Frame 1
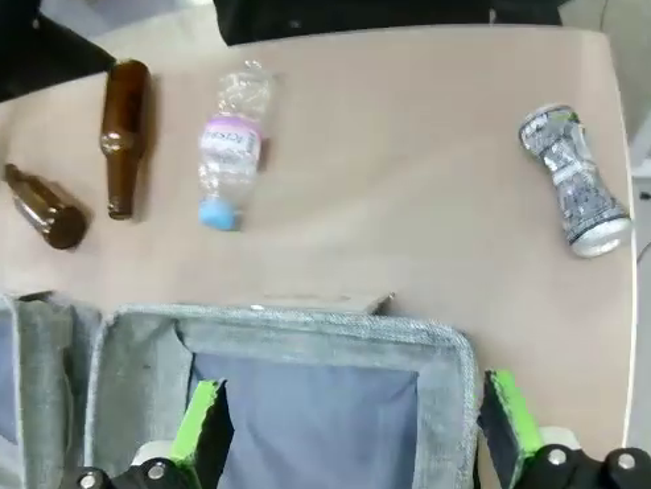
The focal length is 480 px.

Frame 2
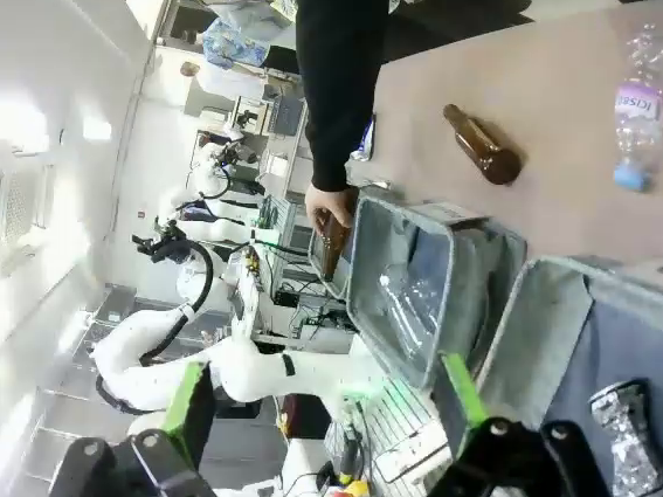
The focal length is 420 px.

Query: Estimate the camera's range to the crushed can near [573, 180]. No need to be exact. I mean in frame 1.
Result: about 31 centimetres
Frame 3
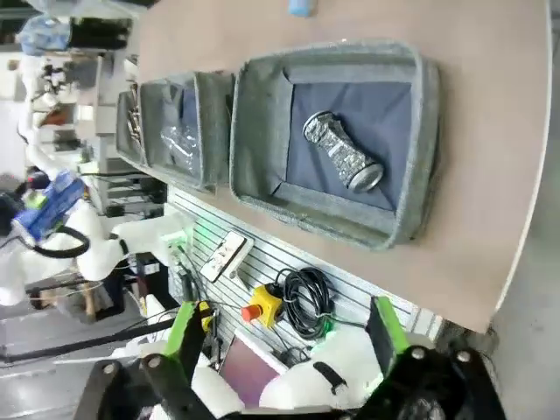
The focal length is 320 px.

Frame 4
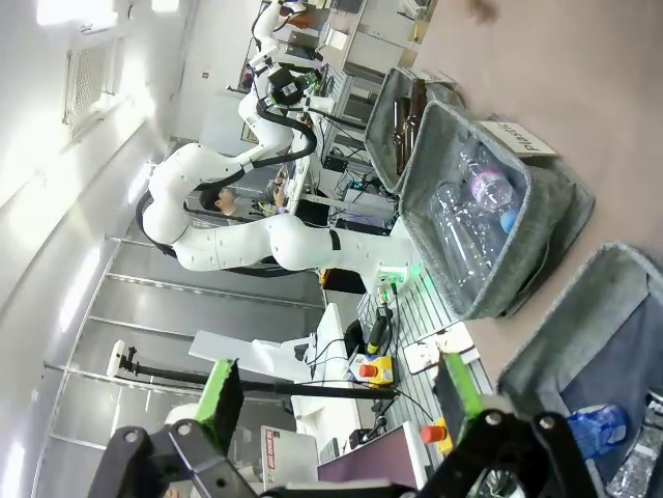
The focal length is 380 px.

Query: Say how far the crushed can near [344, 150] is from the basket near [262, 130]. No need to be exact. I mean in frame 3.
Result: about 17 centimetres
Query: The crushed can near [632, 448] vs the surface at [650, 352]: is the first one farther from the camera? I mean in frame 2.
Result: no
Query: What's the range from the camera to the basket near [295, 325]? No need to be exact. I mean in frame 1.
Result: about 31 centimetres
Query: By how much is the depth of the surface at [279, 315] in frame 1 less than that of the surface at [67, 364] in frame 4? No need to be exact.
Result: 212 centimetres
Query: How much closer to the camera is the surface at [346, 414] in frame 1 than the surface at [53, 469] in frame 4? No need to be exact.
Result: 150 centimetres
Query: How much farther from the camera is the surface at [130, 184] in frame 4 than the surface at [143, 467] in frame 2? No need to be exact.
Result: 355 centimetres
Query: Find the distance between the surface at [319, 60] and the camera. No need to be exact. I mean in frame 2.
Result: about 49 centimetres
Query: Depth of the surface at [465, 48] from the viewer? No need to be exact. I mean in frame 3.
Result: about 28 centimetres
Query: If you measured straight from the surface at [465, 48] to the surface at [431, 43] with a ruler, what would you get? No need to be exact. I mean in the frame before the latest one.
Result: about 4 centimetres
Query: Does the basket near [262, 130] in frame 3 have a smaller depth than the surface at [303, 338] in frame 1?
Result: no
